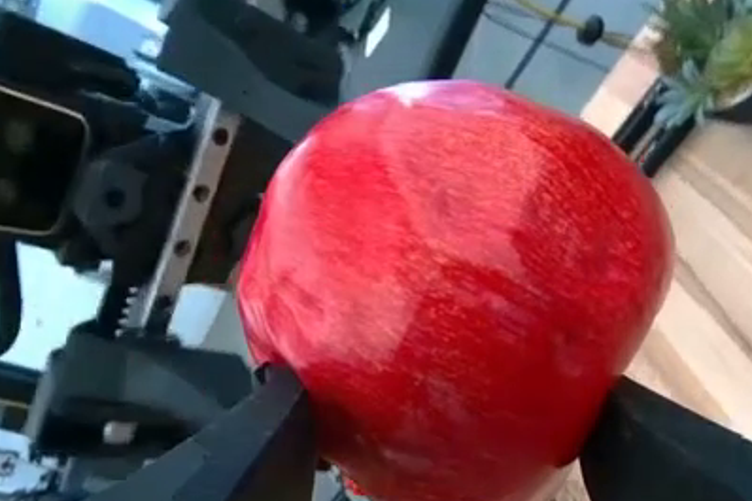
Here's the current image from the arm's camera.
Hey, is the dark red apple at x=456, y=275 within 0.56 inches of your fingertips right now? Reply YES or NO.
NO

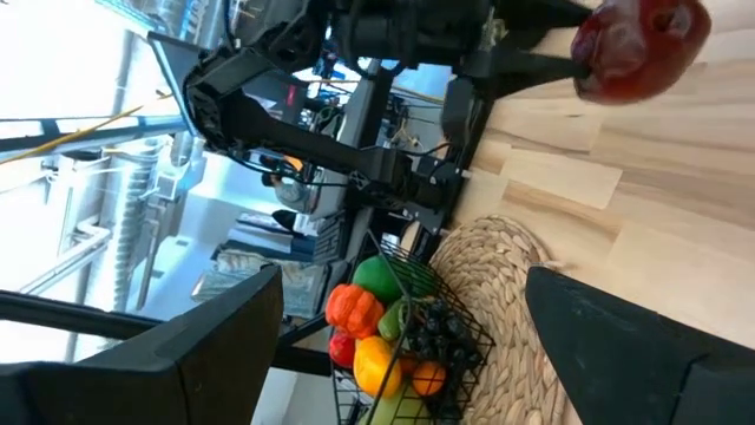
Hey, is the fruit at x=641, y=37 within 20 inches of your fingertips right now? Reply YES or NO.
YES

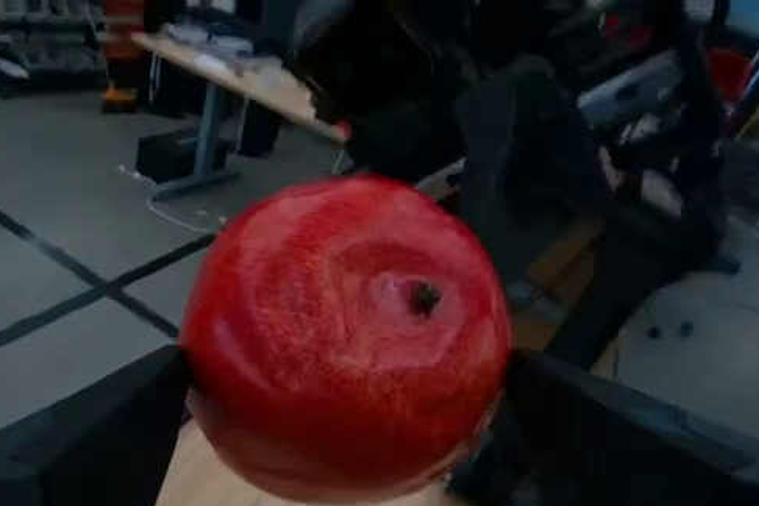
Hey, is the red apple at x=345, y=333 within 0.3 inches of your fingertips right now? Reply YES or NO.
NO

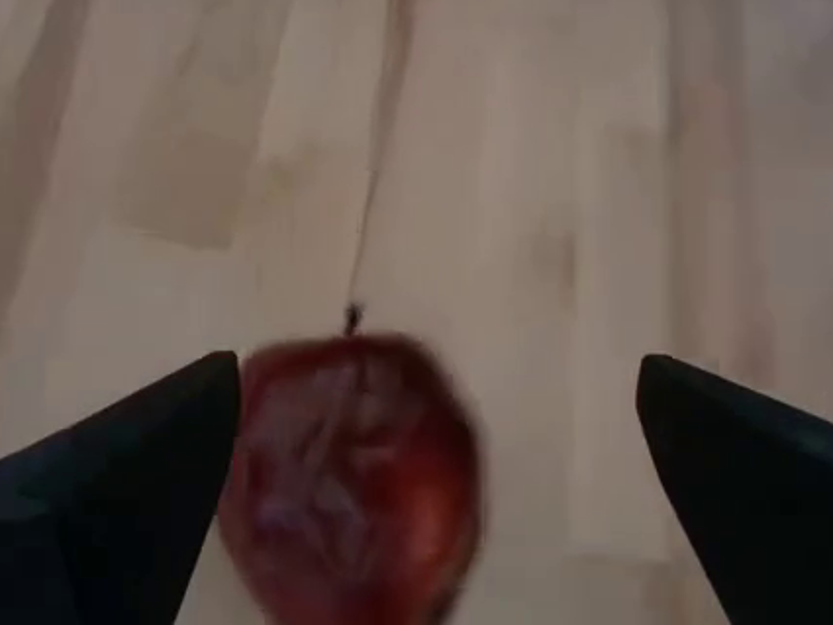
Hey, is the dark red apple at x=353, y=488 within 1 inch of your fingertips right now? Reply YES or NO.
NO

